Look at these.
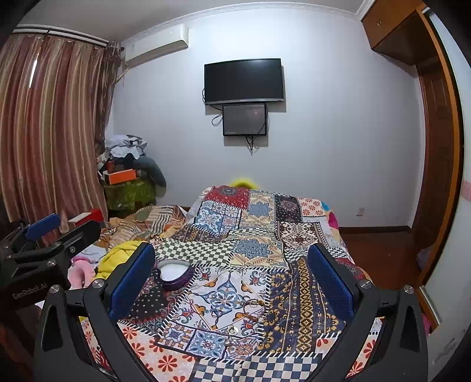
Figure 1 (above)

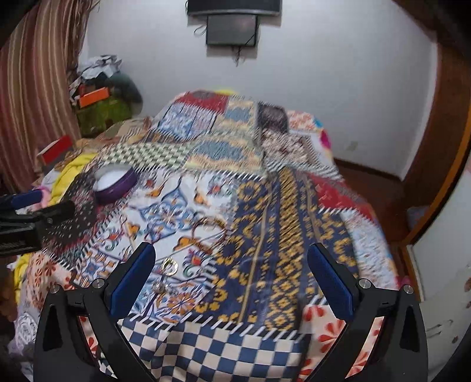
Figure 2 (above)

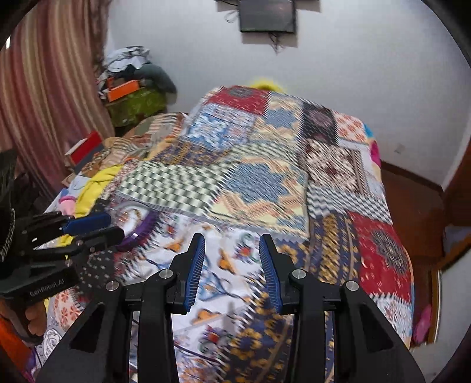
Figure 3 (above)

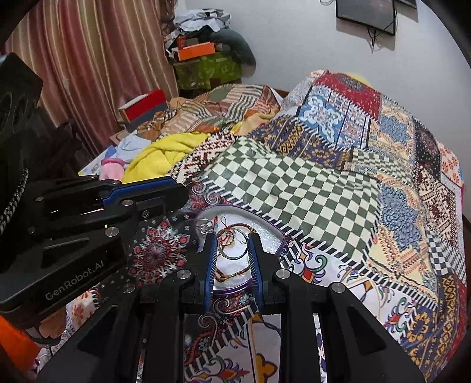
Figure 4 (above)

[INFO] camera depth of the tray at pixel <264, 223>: 18.9 cm.
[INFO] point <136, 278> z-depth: 19.9 cm.
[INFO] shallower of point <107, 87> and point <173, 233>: Point <173, 233>.
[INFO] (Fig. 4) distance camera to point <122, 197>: 9.6 cm.
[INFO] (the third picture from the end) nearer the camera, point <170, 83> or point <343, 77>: Point <343, 77>.
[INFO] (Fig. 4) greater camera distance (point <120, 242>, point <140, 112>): Point <140, 112>.
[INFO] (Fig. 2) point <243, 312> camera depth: 14.1 cm.
